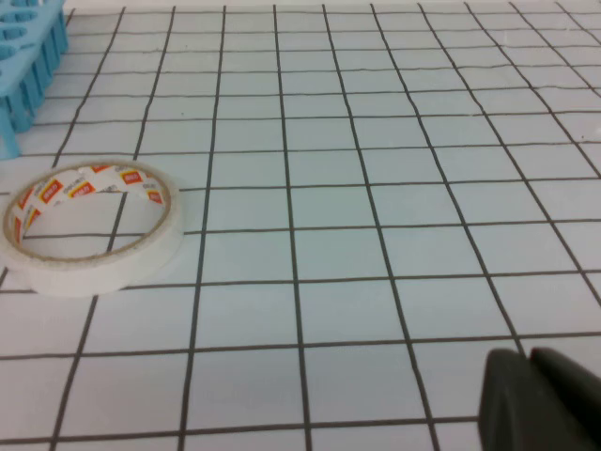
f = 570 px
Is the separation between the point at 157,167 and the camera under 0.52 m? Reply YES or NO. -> YES.
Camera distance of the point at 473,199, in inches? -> 13.6 in.
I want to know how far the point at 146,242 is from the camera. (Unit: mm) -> 281 mm.
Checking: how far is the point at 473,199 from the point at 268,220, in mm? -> 126 mm.
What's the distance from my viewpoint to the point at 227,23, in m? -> 0.541 m.
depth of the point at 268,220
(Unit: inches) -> 12.8 in.
